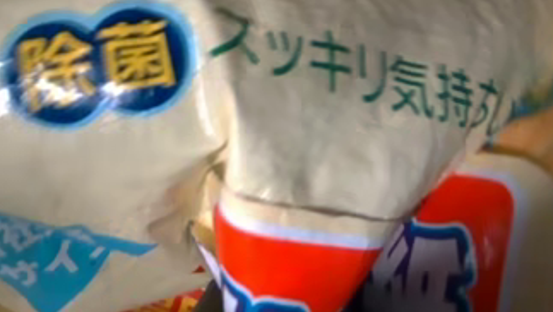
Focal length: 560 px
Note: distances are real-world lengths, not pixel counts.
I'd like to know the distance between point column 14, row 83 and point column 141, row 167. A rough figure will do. 0.02 metres.
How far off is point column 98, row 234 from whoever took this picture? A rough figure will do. 0.09 metres.
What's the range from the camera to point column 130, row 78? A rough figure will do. 0.08 metres.
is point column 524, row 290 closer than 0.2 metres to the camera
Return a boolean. True
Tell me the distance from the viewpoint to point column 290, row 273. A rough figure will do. 0.07 metres.
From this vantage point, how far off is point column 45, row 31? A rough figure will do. 0.08 metres.
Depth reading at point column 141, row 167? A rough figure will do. 0.08 metres.
